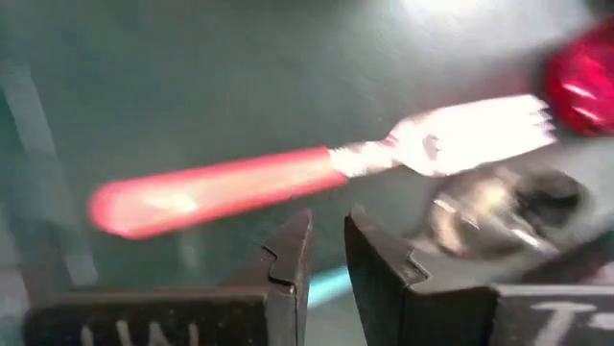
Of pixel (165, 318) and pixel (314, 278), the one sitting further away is pixel (314, 278).
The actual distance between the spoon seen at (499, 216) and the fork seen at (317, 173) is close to 0.093 m.
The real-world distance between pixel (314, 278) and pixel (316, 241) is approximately 0.016 m.
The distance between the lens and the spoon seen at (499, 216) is 0.151 m.
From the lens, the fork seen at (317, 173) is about 0.142 m away.
